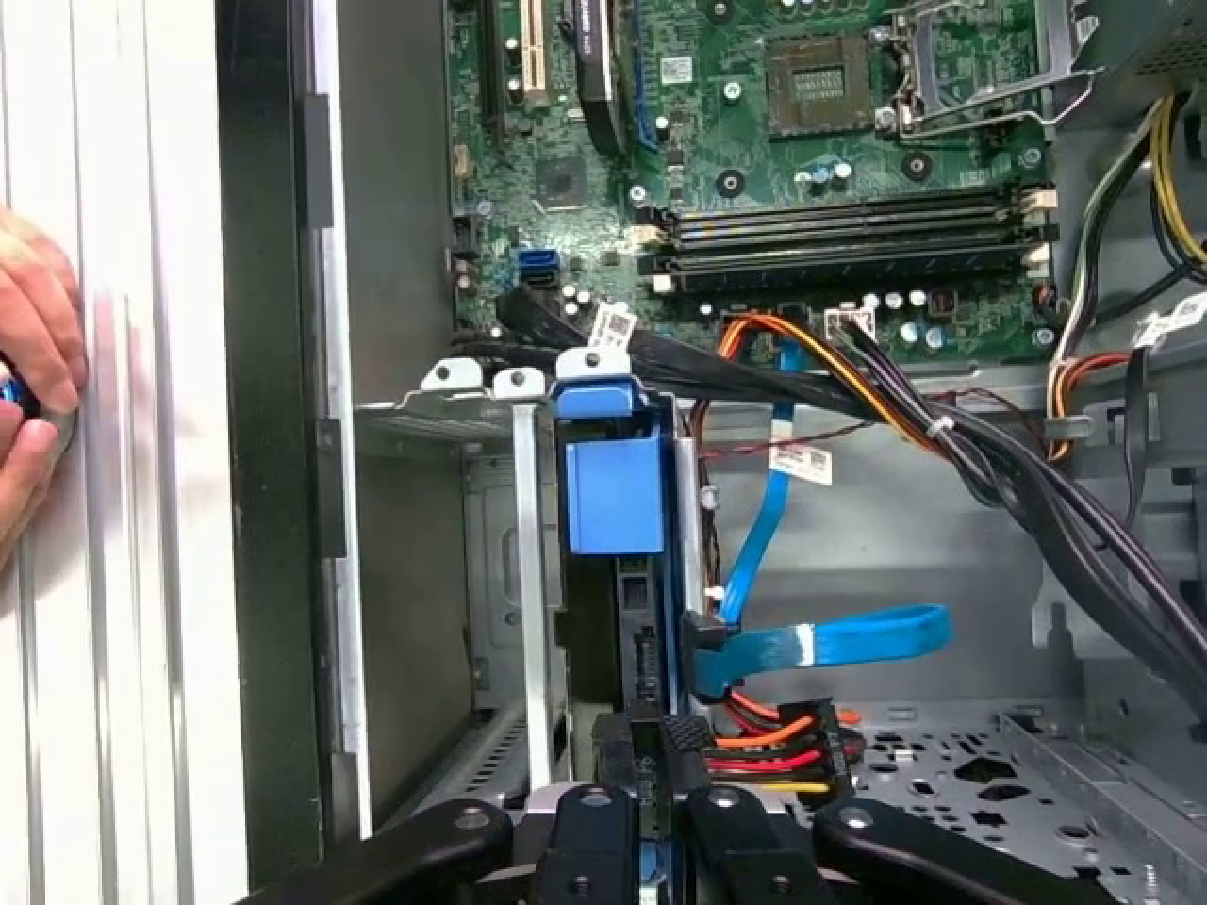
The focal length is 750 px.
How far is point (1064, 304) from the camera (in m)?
0.29
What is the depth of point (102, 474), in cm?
36.8
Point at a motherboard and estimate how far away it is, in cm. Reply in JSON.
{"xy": [693, 164], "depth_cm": 31.6}
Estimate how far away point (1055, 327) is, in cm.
29.3
